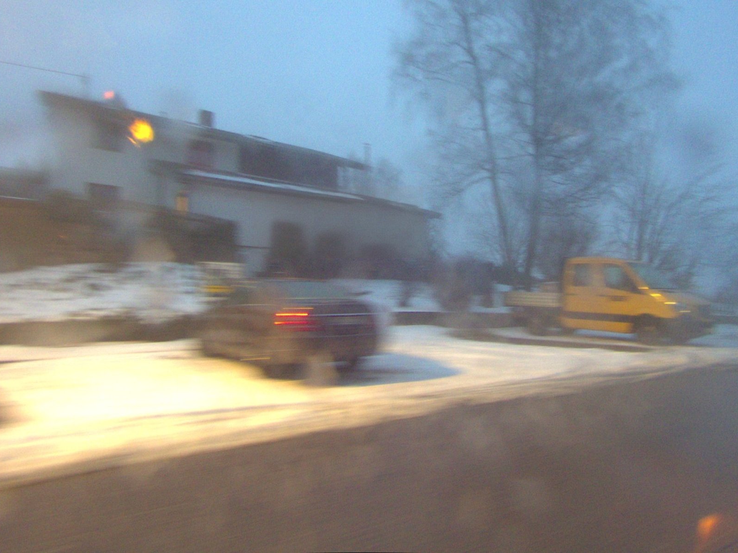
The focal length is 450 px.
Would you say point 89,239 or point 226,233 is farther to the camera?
point 226,233

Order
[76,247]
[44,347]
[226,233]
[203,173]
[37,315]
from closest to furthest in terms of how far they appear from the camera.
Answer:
[44,347] < [37,315] < [76,247] < [226,233] < [203,173]

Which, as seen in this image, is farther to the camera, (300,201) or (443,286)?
(300,201)

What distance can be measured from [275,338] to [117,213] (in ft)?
34.4

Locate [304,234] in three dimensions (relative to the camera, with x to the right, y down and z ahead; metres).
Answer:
(-2.60, -1.63, 18.33)

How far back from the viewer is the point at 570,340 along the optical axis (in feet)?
37.2

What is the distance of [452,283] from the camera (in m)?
15.1

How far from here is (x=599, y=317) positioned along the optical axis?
12.5 m

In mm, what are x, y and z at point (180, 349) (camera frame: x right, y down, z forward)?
(-3872, 1444, 9300)

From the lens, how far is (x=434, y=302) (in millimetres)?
14858

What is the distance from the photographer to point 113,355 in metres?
8.67

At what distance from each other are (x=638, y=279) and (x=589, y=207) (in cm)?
538

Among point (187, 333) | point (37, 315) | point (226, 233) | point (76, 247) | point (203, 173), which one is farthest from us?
point (203, 173)

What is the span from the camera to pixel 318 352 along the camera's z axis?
6129 mm

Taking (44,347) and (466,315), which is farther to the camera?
(466,315)

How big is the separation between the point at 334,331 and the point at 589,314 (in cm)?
922

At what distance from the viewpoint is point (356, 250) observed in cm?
2538

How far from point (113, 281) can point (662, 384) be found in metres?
12.6

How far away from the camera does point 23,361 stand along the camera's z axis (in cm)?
792

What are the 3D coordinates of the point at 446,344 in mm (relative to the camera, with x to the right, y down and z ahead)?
(1772, 1503, 10398)

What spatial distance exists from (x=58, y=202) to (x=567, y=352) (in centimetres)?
1348

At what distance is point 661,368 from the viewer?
770 centimetres

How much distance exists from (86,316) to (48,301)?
194 centimetres
